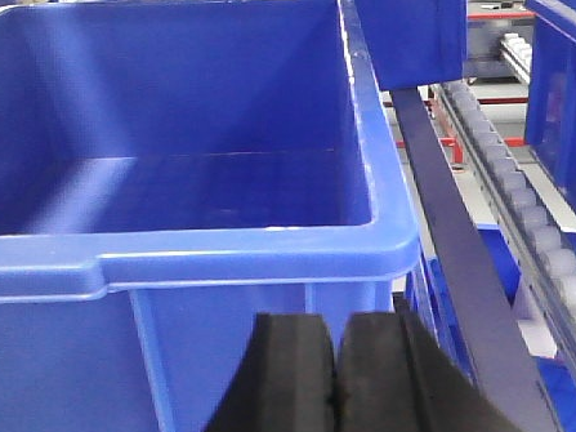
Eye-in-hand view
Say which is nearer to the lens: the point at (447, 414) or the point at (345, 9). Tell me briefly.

Going with the point at (447, 414).

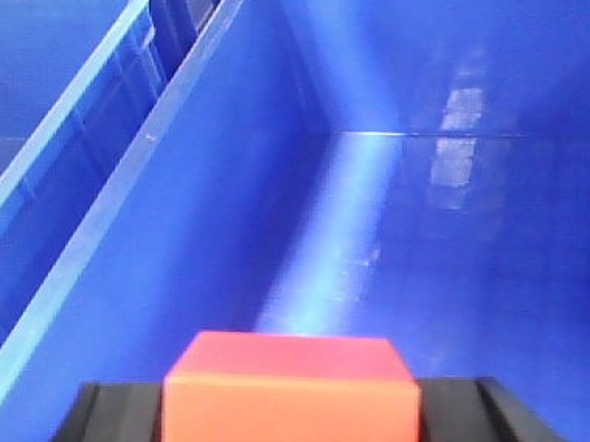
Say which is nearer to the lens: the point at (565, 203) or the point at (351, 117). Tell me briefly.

Going with the point at (565, 203).

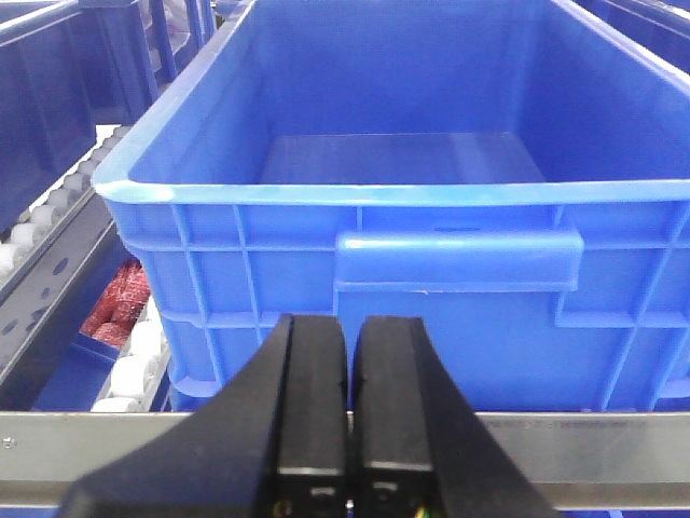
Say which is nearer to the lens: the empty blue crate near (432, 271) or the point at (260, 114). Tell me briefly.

Going with the empty blue crate near (432, 271).

